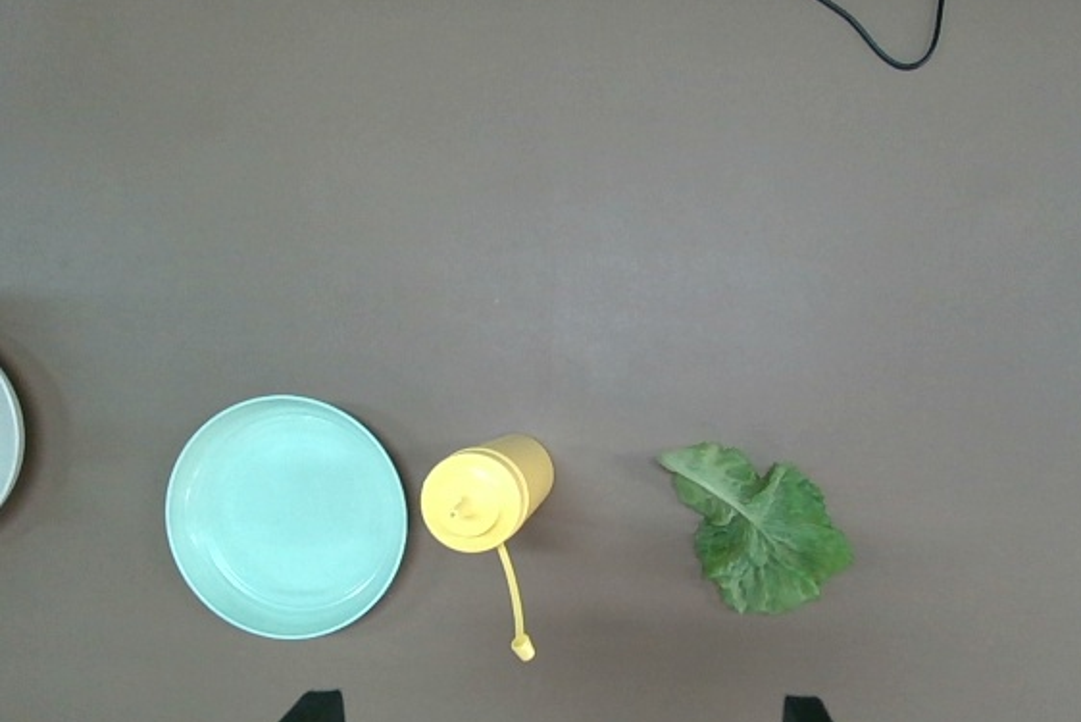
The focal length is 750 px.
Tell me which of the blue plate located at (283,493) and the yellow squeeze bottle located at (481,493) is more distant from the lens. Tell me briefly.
the blue plate

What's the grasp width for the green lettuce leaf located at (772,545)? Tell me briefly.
That'd be about 10.9 centimeters.

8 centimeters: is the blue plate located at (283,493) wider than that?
Yep.

